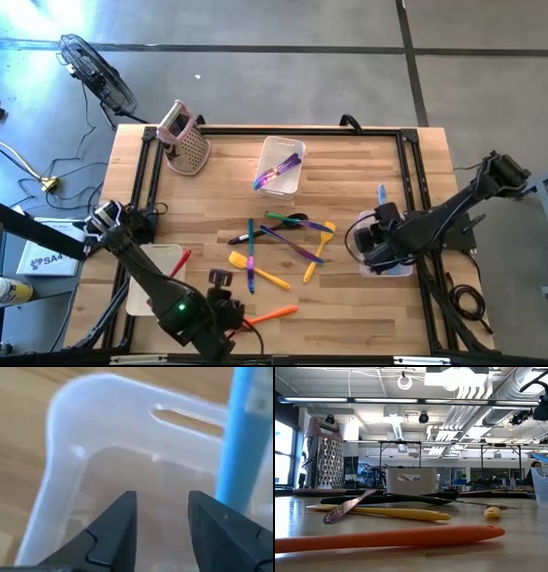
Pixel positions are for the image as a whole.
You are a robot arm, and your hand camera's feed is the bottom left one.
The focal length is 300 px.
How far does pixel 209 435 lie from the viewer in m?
0.21

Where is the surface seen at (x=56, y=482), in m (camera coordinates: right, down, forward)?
(-0.052, 0.009, 0.197)

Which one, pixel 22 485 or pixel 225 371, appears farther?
pixel 225 371

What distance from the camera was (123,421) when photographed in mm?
206

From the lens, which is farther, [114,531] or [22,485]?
[22,485]

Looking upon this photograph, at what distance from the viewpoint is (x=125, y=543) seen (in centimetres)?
7.2

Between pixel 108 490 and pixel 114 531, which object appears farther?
pixel 108 490

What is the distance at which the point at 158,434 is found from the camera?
20.8 cm

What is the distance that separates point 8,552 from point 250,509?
16.2 cm

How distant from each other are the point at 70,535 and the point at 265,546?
149 mm

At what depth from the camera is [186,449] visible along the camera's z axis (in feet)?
0.68

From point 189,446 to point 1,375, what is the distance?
14.0cm

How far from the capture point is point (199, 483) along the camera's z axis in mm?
206

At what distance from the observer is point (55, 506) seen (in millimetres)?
196

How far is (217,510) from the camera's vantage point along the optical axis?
0.09 metres

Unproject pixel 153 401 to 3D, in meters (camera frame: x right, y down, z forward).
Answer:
(0.012, -0.048, 0.209)

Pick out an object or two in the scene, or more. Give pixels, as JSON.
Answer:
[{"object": "clear bin", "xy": [114, 422]}, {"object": "light blue utensil", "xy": [257, 386]}]

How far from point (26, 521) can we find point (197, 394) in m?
0.15
